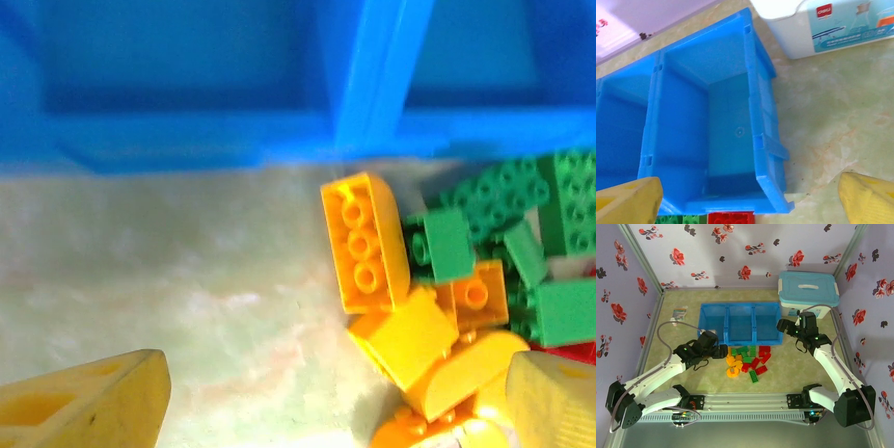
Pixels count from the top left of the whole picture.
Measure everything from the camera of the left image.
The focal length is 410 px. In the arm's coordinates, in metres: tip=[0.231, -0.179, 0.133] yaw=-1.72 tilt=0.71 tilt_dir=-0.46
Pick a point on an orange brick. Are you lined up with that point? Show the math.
Orange brick: at (364, 244)
Going straight down, the gripper lands at: (278, 311)
Offset right in the image ≈ 0.039 m
Offset up in the image ≈ 0.033 m
Image right, in the arm's axes = (cos(yaw), sin(yaw)) = (cos(-1.72), sin(-1.72)) = (-0.149, -0.989)
Image up, in the arm's axes = (-sin(yaw), cos(yaw)) = (0.989, -0.149)
Move = offset right · image right + offset up · image up = 0.039 · (-0.149, -0.989) + 0.033 · (0.989, -0.149) = (0.027, -0.043) m
Goal = tip + move = (0.231, -0.179) + (0.027, -0.043) = (0.258, -0.222) m
Length of the move = √(0.027² + (-0.043)²) = 0.051 m
Lined up (within 0.02 m)? 0.051 ≥ 0.02, so no
